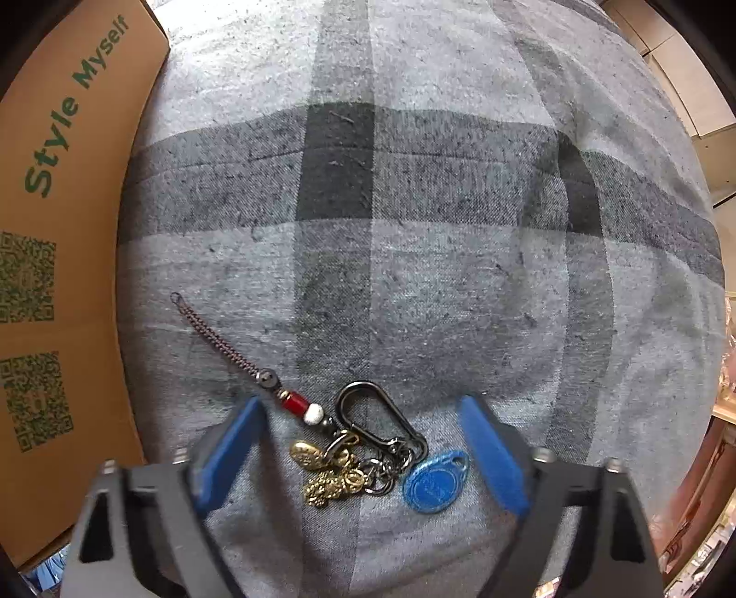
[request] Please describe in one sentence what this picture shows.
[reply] The picture shows a two-fingered gripper above several small linked items lying on patterned fabric, with a printed cardboard box at the left.
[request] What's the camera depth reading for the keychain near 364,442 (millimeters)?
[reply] 102
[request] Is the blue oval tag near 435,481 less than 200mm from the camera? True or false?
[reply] true
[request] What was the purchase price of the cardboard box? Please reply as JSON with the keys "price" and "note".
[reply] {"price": null, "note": "The price of the box cannot be determined from the photo."}
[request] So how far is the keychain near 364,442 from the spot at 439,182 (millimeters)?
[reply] 103
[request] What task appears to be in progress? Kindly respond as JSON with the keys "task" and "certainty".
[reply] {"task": "The gripper appears to be positioned to pick up or set down the small items between its fingers.", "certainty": "moderate"}
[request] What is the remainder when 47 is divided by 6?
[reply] The remainder is 5.
